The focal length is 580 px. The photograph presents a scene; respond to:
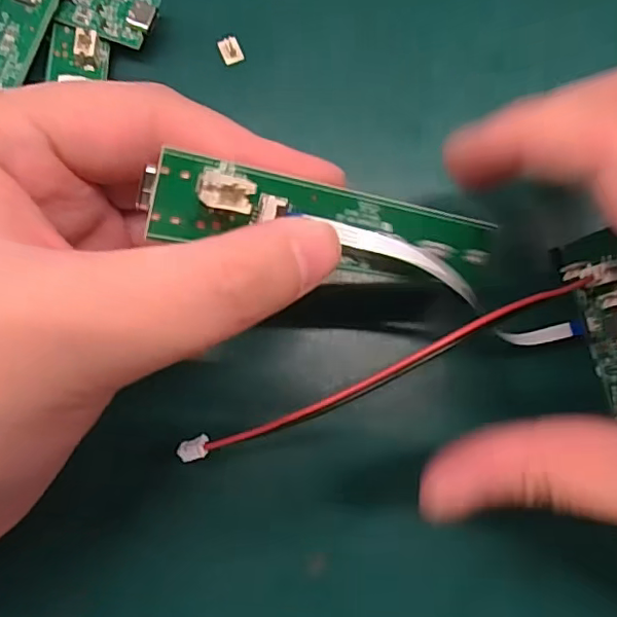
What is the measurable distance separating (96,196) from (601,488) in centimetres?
11.9

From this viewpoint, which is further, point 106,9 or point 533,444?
point 106,9

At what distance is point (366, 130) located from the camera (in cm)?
18.6

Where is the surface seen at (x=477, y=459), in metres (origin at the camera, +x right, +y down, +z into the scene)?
(0.037, 0.033, 0.126)

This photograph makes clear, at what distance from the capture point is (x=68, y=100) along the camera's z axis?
107 millimetres

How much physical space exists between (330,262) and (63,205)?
0.054 metres

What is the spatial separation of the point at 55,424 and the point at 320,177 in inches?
2.71

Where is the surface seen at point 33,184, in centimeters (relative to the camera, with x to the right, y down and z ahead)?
(-5.1, -2.3, 10.6)

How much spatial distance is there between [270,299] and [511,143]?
6.1 centimetres

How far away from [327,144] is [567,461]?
114 millimetres

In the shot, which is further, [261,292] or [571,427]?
[571,427]

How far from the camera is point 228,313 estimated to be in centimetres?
9.8

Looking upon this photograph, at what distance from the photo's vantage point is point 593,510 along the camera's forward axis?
119mm

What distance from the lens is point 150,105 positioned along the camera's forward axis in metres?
0.115

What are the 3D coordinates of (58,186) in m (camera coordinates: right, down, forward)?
(-0.048, -0.023, 0.110)

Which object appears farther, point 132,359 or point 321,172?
point 321,172

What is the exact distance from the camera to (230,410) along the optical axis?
0.577ft

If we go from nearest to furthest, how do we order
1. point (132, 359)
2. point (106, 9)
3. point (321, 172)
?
1. point (132, 359)
2. point (321, 172)
3. point (106, 9)

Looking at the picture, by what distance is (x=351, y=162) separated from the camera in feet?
0.598

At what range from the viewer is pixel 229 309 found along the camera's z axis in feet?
0.320

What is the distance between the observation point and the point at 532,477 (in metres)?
0.123

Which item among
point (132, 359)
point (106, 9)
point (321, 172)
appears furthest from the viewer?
point (106, 9)

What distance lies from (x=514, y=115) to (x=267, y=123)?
8.4cm
